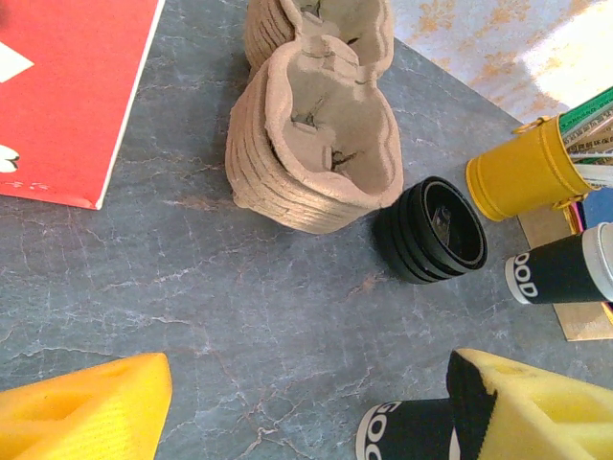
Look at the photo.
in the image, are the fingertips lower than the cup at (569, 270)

Yes

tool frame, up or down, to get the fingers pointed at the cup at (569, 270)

Down

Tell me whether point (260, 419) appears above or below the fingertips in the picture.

Below

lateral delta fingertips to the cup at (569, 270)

Right 28.5 centimetres

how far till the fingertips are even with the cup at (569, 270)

28.1 centimetres

